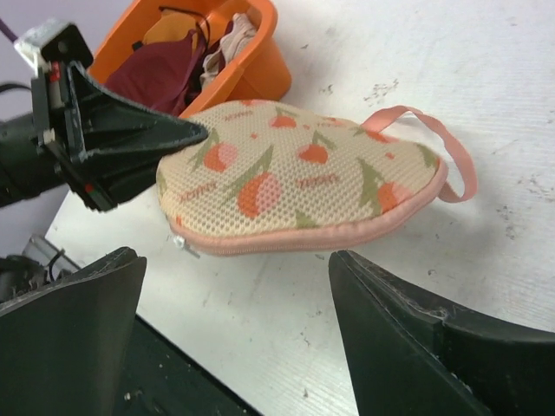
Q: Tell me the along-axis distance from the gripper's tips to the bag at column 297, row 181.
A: 58 mm
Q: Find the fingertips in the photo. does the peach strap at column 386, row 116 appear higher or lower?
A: higher
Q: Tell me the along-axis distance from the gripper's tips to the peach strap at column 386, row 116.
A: 235 mm
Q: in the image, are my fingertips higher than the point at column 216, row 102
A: no
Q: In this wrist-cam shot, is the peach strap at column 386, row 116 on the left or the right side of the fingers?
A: right
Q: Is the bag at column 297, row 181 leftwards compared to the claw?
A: no
